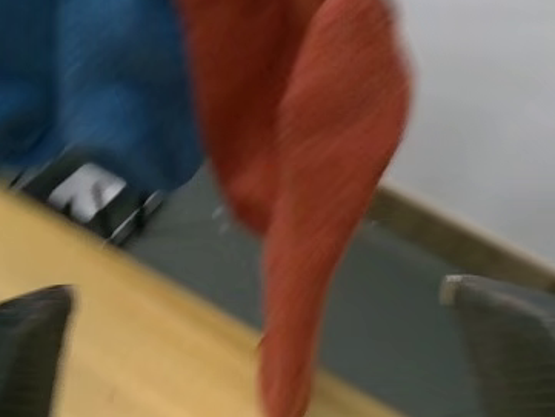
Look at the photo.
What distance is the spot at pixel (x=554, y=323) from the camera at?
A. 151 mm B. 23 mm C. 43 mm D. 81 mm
D. 81 mm
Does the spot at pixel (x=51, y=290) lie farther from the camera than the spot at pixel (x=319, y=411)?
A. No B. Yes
A. No
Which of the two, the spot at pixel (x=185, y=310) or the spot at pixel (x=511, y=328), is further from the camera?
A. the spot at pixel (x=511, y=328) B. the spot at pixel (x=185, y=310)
B. the spot at pixel (x=185, y=310)
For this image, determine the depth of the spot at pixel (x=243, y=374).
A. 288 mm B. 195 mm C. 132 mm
A. 288 mm
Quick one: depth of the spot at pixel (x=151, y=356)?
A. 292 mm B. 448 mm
A. 292 mm
